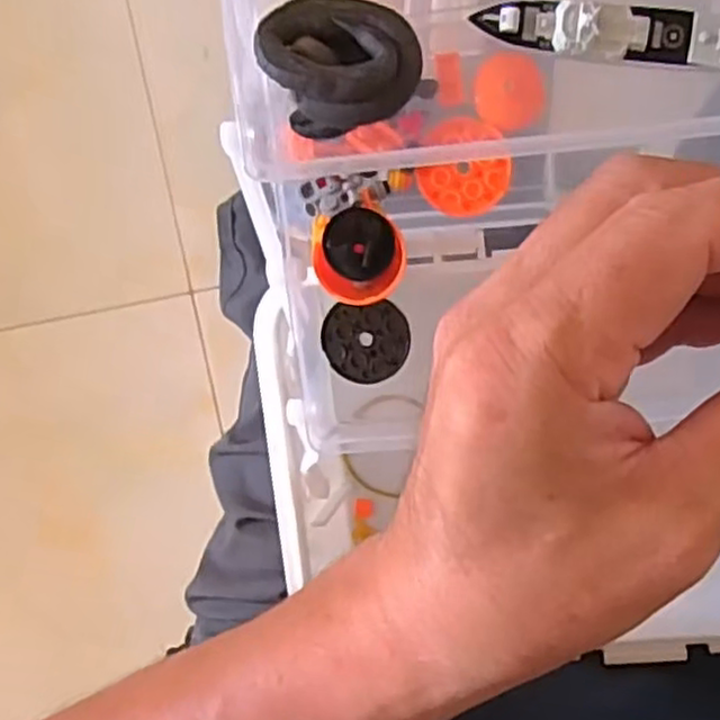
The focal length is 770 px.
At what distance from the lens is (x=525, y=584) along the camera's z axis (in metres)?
0.166

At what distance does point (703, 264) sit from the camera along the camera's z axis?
6.06 inches

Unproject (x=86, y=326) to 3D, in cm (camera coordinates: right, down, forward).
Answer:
(-30.2, -3.4, 91.0)

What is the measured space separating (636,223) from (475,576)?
0.280 feet

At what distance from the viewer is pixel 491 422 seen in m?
0.153

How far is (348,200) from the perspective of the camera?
0.858ft

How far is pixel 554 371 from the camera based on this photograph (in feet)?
0.495

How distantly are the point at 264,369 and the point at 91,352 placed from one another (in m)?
0.673

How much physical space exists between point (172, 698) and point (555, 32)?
0.227 metres

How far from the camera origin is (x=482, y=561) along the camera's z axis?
6.67 inches

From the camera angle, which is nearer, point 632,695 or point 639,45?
point 639,45

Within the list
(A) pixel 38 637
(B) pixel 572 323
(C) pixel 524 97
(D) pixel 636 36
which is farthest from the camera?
(A) pixel 38 637

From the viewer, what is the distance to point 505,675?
0.578 feet

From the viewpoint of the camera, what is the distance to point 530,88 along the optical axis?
0.257m

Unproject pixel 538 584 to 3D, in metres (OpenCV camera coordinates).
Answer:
(0.040, 0.051, 0.166)

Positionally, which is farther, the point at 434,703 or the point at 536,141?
the point at 536,141

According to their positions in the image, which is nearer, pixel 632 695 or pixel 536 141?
pixel 536 141

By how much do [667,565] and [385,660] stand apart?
0.075 meters

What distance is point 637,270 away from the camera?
0.151 metres

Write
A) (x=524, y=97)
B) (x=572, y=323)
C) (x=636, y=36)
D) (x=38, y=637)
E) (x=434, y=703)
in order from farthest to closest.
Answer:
(x=38, y=637), (x=524, y=97), (x=636, y=36), (x=434, y=703), (x=572, y=323)

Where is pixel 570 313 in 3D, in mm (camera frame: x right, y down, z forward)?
(43, -9, 152)

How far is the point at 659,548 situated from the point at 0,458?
0.937 m
